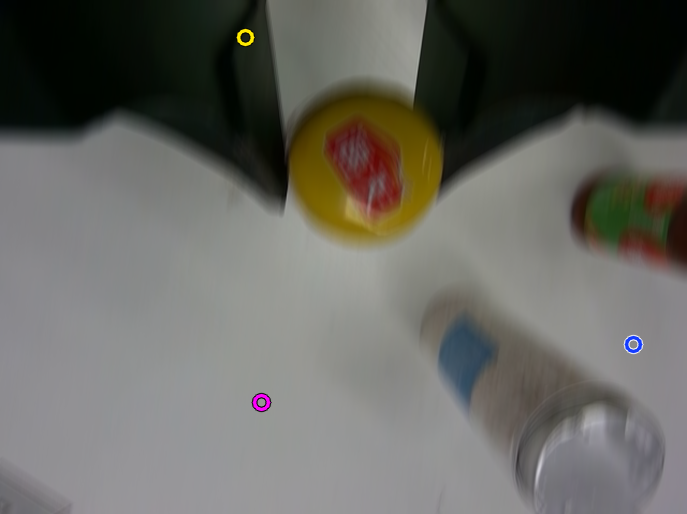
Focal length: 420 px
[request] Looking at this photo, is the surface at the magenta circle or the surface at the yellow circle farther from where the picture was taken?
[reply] The surface at the magenta circle is farther.
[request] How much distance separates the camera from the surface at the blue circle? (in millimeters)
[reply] Looks like 324 millimeters.
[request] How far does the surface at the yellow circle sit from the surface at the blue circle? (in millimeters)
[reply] That's roughly 359 millimeters.
